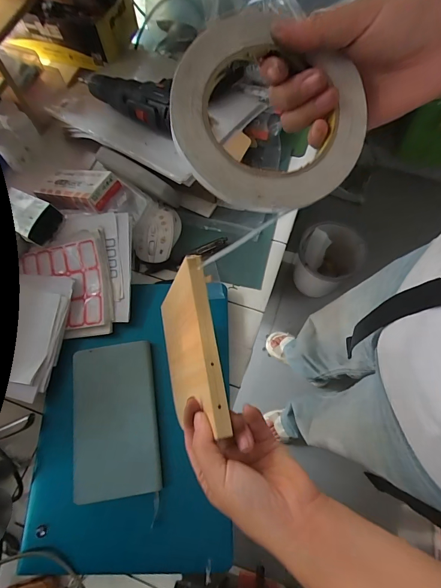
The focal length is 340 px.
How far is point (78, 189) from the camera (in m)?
0.491
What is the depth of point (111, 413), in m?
0.394
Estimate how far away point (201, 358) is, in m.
0.322
